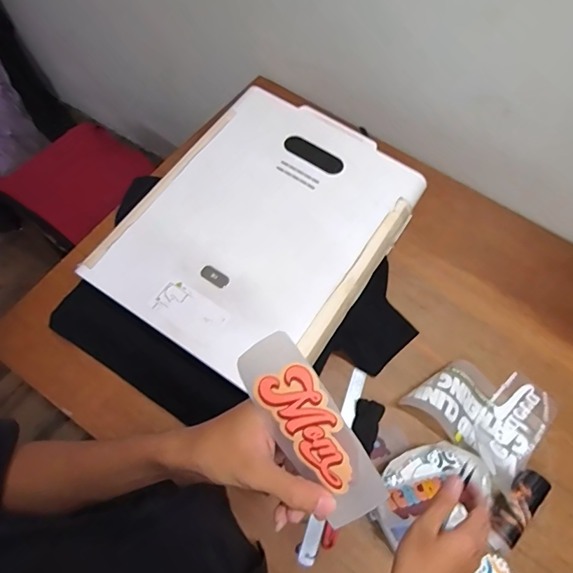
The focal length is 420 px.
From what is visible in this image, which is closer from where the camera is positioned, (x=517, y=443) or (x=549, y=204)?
(x=517, y=443)

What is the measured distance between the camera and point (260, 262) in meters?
0.69

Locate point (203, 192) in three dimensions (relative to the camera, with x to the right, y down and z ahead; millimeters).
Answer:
(-147, -166, 736)

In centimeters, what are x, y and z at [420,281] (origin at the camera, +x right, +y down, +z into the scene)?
(28.4, -1.0, 88.1)

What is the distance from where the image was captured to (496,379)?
0.82m

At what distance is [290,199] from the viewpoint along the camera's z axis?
2.425ft

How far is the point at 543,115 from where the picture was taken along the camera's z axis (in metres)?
0.89

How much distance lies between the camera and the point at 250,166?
765 mm

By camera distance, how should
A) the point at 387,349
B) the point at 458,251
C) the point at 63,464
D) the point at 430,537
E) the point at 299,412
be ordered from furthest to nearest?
the point at 458,251, the point at 387,349, the point at 430,537, the point at 63,464, the point at 299,412

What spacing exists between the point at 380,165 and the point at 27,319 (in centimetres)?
72.1

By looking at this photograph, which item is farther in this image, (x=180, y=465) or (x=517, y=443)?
(x=517, y=443)

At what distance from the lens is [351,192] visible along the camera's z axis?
751mm

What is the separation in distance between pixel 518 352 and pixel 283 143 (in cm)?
62.9

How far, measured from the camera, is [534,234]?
1005mm

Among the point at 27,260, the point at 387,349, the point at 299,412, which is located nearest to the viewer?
the point at 299,412

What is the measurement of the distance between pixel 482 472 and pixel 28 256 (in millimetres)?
1696

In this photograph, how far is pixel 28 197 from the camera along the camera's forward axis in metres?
1.16

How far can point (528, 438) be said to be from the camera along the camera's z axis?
2.523 ft

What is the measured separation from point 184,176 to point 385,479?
0.63 metres

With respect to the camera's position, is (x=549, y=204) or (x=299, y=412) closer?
(x=299, y=412)

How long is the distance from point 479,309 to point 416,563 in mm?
606

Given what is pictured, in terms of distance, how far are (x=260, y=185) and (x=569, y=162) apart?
0.69 metres

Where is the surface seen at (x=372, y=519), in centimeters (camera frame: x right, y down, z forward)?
(14.4, 39.2, 70.0)
